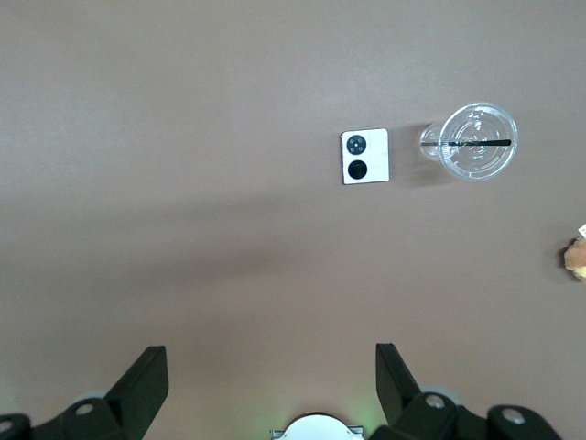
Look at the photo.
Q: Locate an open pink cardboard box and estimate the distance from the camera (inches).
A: Can't see any open pink cardboard box
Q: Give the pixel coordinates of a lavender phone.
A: [363, 156]
